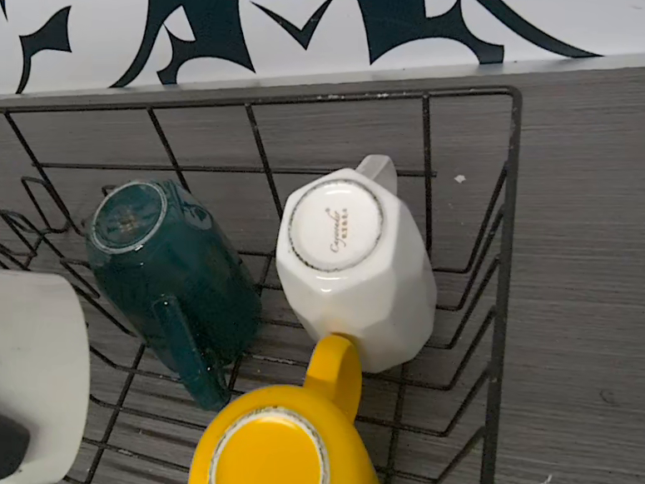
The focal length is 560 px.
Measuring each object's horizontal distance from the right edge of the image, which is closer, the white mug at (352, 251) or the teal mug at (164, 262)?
the white mug
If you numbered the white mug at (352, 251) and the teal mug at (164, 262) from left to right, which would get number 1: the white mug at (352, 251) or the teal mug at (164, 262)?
the teal mug
